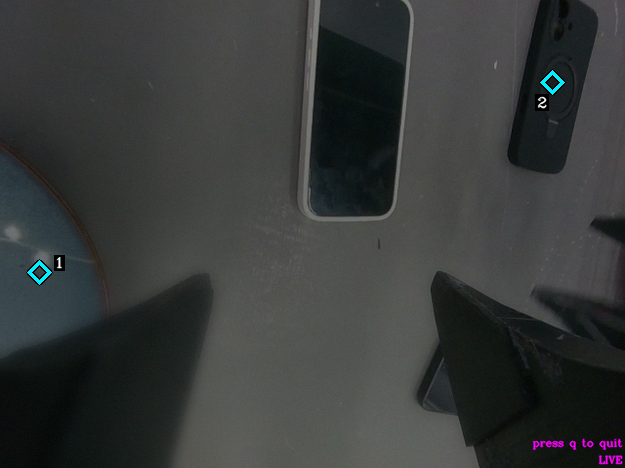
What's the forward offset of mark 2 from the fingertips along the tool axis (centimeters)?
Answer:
I'd say 24.3 centimetres.
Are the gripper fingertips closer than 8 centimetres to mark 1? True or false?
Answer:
false
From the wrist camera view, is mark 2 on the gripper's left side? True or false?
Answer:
false
